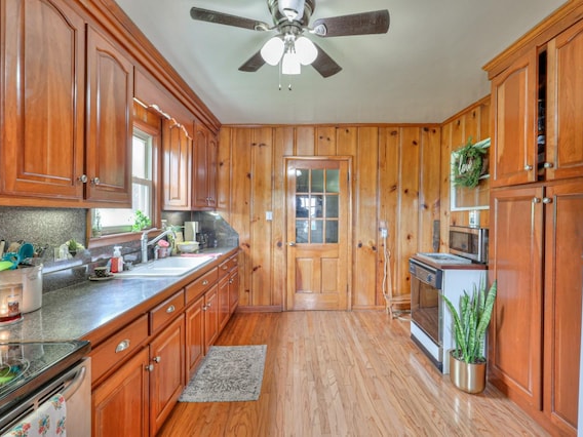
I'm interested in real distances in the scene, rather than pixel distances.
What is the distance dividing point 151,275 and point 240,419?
1.11 m

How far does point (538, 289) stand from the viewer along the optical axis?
1.75 m

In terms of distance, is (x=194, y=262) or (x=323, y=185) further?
(x=323, y=185)

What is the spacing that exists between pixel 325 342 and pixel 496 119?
8.10 ft

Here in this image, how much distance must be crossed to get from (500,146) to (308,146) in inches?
87.4

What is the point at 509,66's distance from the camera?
201 centimetres

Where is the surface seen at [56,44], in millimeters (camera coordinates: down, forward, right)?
(-773, 1302, -1040)

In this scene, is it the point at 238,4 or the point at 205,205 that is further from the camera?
the point at 205,205

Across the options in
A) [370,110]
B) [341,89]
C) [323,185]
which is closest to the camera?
[341,89]

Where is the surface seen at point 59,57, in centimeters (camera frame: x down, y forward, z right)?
(-72, 131, -104)

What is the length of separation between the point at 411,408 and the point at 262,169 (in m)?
2.99

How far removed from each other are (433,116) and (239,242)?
9.54 feet

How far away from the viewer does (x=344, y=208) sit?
3865 mm

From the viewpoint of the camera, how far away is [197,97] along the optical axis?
2911 mm

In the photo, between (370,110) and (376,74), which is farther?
(370,110)

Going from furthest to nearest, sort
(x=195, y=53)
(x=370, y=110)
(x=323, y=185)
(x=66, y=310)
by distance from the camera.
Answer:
(x=323, y=185) → (x=370, y=110) → (x=195, y=53) → (x=66, y=310)

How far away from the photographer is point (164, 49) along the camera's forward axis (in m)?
2.07

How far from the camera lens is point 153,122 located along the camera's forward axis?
9.43 feet

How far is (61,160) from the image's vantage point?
1.34m

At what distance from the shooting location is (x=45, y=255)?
1616 mm

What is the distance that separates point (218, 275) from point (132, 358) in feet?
4.85

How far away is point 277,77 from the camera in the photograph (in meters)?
2.50

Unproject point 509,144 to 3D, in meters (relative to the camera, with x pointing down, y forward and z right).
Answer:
(-0.52, 2.01, 1.53)
